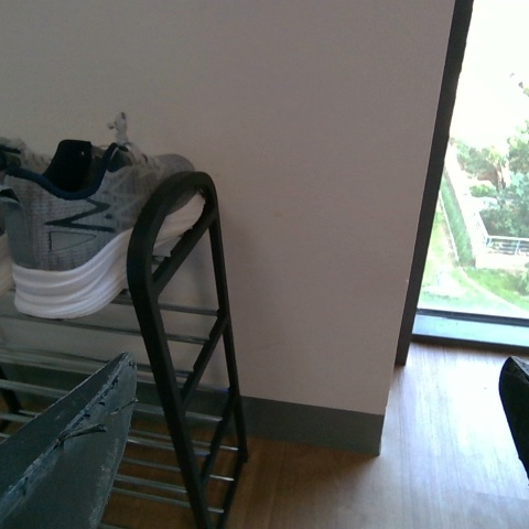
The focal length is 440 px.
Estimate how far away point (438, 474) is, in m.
0.804
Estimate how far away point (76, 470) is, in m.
0.075
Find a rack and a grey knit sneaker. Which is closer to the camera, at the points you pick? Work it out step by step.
Rack: pixel (185, 460), depth ≈ 48.9 cm
Grey knit sneaker: pixel (73, 214), depth ≈ 34.0 cm
Compare the depths: 34.0 < 48.9
Closer to the camera: grey knit sneaker
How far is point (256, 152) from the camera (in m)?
0.517
